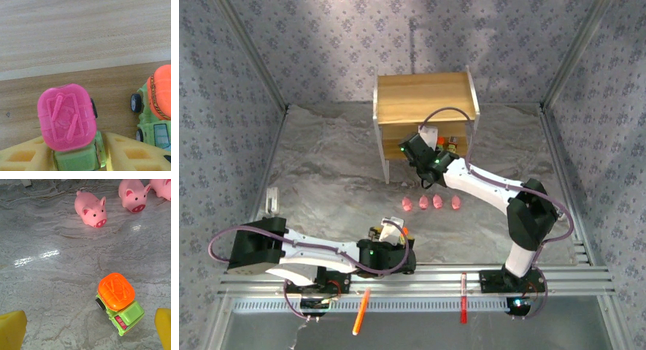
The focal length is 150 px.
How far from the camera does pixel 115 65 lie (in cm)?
12.3

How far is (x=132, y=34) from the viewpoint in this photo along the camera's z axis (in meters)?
0.136

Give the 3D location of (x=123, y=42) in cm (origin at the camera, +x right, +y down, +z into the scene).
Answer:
(3.4, -3.8, 13.3)

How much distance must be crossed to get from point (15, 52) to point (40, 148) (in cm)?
10.0

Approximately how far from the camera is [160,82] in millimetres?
77

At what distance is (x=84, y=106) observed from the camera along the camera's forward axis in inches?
2.81

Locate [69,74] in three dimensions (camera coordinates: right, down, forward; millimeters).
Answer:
(-13, -9, 122)

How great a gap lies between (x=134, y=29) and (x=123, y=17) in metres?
0.018

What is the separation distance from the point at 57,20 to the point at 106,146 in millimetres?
128

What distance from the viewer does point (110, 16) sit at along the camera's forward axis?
5.84 inches

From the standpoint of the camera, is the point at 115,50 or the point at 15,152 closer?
the point at 15,152

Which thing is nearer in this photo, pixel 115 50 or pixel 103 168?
pixel 103 168

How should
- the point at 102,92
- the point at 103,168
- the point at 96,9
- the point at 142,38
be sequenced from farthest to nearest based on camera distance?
the point at 96,9 → the point at 142,38 → the point at 102,92 → the point at 103,168

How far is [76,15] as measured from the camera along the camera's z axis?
15.2 cm

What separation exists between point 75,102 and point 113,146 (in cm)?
2.9

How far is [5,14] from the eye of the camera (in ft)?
0.526

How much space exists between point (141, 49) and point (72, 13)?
3.17 inches

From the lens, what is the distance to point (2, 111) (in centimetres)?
11.0

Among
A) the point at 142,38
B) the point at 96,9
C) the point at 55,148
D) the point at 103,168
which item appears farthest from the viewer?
the point at 96,9

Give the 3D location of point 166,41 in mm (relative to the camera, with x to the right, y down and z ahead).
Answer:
(71, -39, 131)

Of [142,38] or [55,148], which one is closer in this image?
[55,148]

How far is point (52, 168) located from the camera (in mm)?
81
